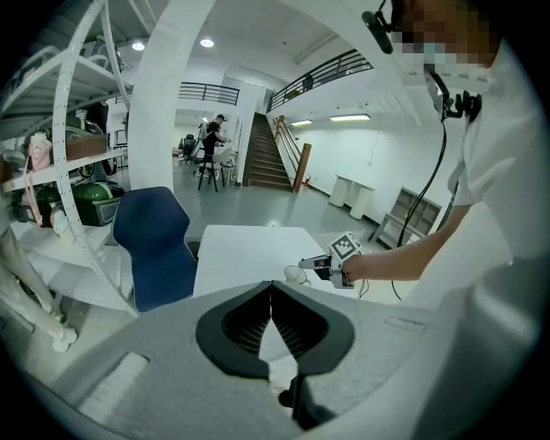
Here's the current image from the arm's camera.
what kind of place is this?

it's a big indoor room with white walls, shelving and a staircase at the back.

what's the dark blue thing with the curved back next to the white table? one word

chair

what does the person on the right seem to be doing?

they're reaching over the white table with a hand-held device, seemingly to handle a small object there.

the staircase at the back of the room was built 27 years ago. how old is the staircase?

the staircase is 27 years old.

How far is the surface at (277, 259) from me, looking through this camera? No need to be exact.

Somewhere near 0.6 m.

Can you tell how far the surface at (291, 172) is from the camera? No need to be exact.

Roughly 3.9 m.

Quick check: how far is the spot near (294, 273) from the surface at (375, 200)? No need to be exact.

They're about 3.2 m apart.

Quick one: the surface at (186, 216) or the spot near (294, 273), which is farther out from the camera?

The surface at (186, 216) is deeper.

